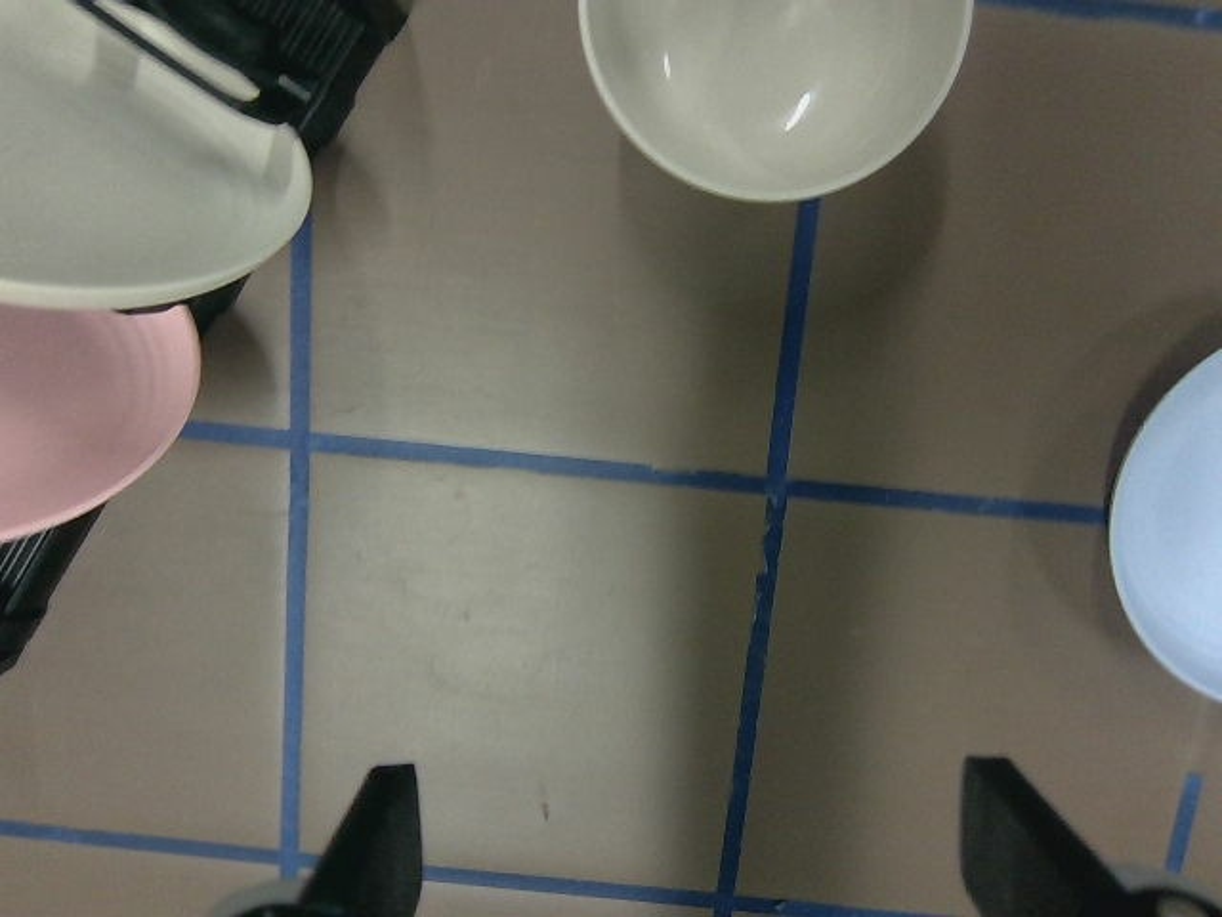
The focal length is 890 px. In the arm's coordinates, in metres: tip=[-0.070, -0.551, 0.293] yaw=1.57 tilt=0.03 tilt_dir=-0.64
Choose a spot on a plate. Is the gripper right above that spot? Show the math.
Plate: at (100, 386)
Where the gripper would land: (655, 496)
Offset right in the image: about -0.245 m
Offset up in the image: about 0.063 m
Image right, in the arm's axes = (cos(yaw), sin(yaw)) = (cos(1.57), sin(1.57)) = (0.001, 1.000)
Image up, in the arm's axes = (-sin(yaw), cos(yaw)) = (-1.000, 0.001)
Move = offset right * image right + offset up * image up = -0.245 * (0.001, 1.000) + 0.063 * (-1.000, 0.001) = (-0.063, -0.245) m
New position = tip + move = (-0.070, -0.551) + (-0.063, -0.245) = (-0.133, -0.796) m
Distance to move = sqrt((-0.063)^2 + (-0.245)^2) = 0.253 m
Lined up (within 0.02 m)? 0.253 >= 0.02, so no
